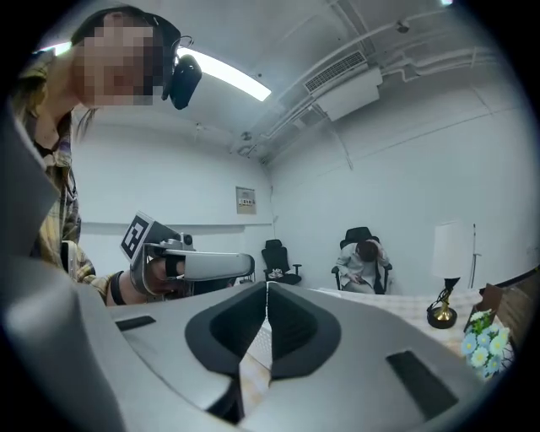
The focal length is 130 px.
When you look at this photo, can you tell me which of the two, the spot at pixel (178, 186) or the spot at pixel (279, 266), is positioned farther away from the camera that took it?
the spot at pixel (279, 266)
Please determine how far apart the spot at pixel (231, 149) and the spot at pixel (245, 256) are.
about 2.61 meters
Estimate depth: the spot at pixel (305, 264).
about 2.11 meters
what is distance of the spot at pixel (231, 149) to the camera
about 2.27 meters
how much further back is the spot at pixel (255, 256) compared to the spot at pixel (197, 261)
about 2.23 meters
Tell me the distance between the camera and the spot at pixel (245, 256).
about 0.13 meters
